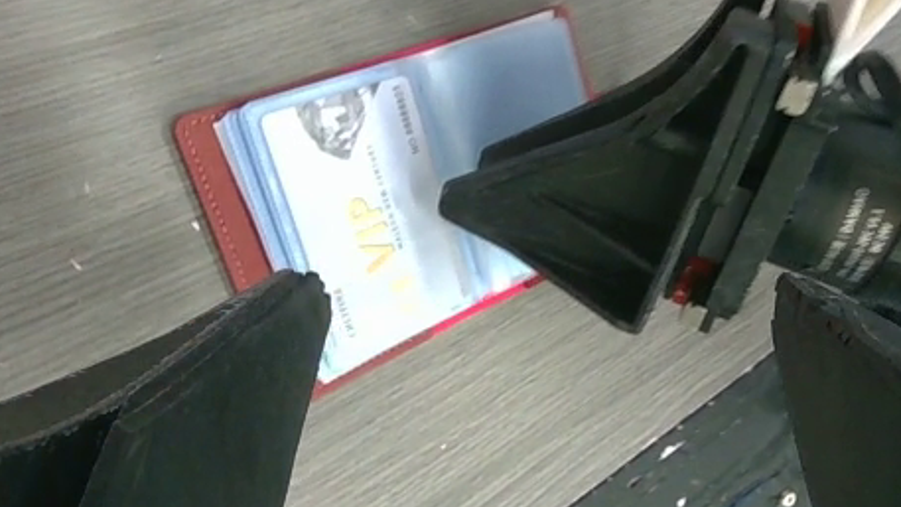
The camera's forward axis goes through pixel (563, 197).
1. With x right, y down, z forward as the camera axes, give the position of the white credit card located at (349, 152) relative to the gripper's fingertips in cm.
-6.9, -3.3, 11.4
